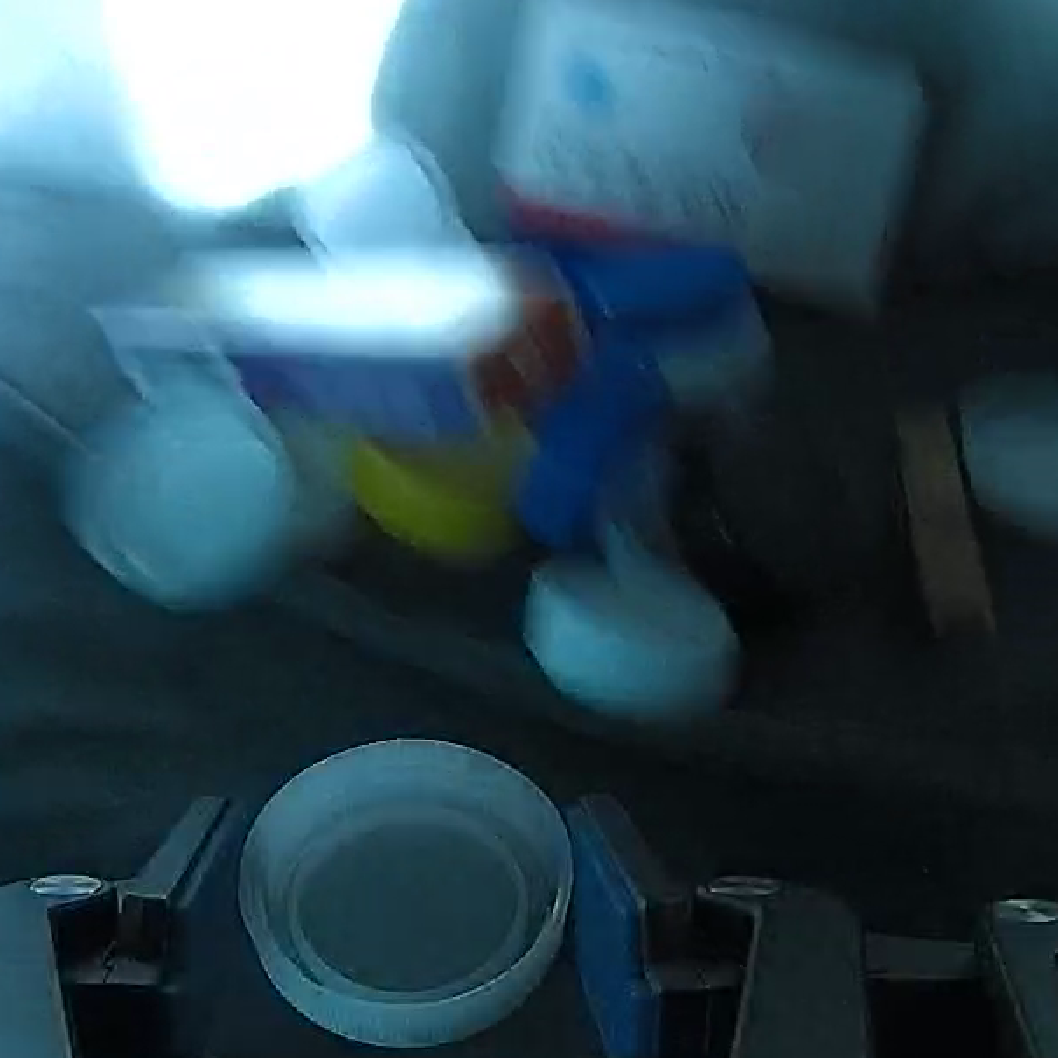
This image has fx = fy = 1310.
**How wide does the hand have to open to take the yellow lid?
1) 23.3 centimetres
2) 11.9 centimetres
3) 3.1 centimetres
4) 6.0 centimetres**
3

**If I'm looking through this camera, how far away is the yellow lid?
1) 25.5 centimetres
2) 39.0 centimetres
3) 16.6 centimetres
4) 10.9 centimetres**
1

